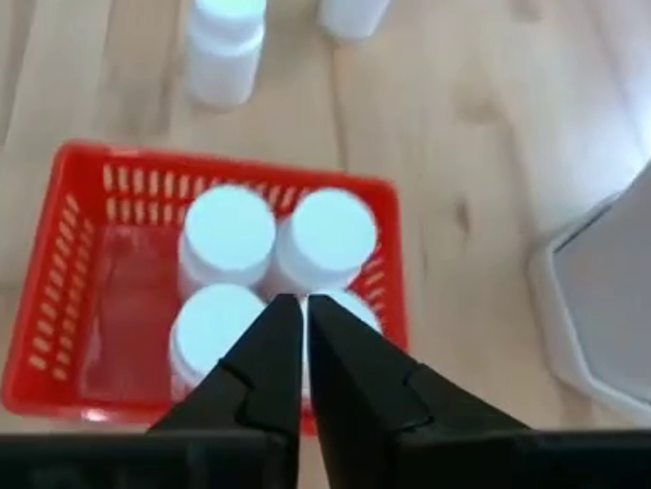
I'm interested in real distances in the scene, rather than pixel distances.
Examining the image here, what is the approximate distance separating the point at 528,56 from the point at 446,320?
212 millimetres

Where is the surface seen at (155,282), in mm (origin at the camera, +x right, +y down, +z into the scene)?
(-85, 19, 268)

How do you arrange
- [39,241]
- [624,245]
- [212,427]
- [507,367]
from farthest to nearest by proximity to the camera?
1. [507,367]
2. [624,245]
3. [39,241]
4. [212,427]

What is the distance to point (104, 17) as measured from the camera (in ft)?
1.064

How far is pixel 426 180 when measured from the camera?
338mm

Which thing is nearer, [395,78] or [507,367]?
[507,367]

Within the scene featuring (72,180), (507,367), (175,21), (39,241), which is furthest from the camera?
(175,21)

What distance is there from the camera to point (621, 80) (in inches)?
16.36

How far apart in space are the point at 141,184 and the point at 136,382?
0.301 feet

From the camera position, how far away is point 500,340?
0.310 m

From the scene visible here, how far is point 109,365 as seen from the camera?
0.248m

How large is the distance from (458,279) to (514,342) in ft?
0.144

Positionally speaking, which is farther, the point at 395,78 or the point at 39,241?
the point at 395,78

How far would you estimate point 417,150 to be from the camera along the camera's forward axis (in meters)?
0.346

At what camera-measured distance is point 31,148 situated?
0.279 meters

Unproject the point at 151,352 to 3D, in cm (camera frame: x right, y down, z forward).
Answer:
(-8.3, 5.1, 25.6)

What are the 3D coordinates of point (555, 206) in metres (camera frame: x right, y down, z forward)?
(0.140, -0.024, 0.356)

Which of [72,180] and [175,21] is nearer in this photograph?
[72,180]

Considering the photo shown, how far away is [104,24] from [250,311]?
22.7 cm

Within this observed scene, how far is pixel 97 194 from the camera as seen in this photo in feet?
0.812

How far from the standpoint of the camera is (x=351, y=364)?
77 millimetres

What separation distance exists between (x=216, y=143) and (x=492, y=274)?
17.4 centimetres

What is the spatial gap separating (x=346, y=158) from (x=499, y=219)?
0.321 ft
